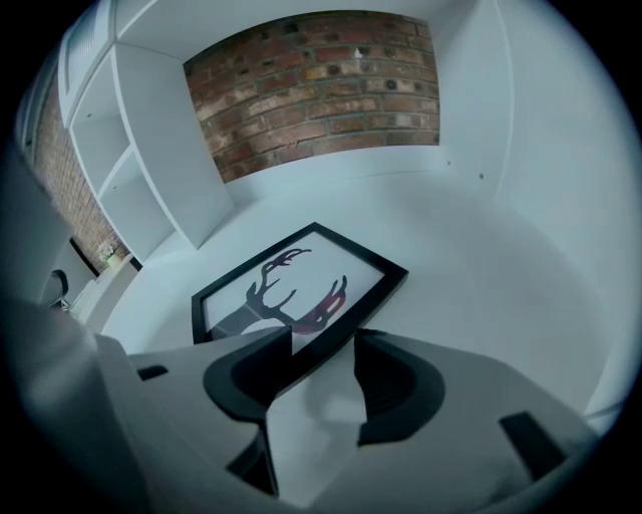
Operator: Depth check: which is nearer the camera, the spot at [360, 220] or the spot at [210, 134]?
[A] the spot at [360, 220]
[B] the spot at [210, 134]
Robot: A
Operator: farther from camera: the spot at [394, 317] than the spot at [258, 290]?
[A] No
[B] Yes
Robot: A
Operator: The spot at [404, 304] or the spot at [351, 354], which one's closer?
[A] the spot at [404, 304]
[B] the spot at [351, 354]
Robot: B
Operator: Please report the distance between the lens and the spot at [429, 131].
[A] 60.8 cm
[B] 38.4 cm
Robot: B
